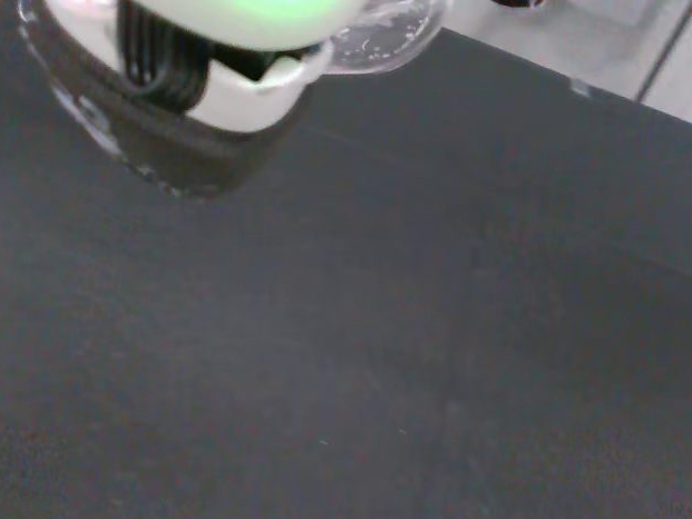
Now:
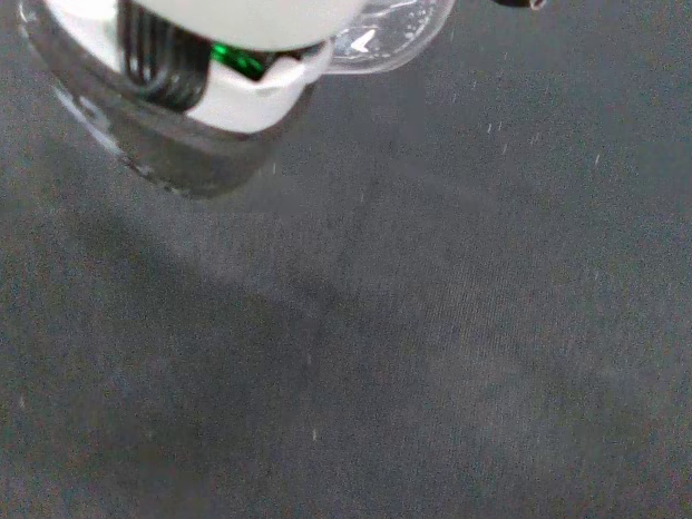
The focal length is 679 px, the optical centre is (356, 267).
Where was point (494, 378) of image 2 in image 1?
out of view
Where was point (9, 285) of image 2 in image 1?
out of view
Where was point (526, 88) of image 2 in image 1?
[522, 453]
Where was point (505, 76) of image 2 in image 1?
[506, 442]
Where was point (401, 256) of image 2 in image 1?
out of view
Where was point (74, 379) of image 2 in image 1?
out of view
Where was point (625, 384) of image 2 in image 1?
out of view
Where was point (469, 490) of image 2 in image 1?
out of view
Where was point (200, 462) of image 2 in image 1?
out of view
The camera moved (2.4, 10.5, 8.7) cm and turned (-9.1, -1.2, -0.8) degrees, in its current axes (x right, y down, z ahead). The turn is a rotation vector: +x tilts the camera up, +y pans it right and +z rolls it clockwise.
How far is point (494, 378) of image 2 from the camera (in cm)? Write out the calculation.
Same point in image 1: out of view, so can't triangulate
Depth ≈ 16.1 cm
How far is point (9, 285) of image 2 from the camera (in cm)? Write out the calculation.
Same point in image 1: out of view, so can't triangulate
Depth ≈ 14.2 cm
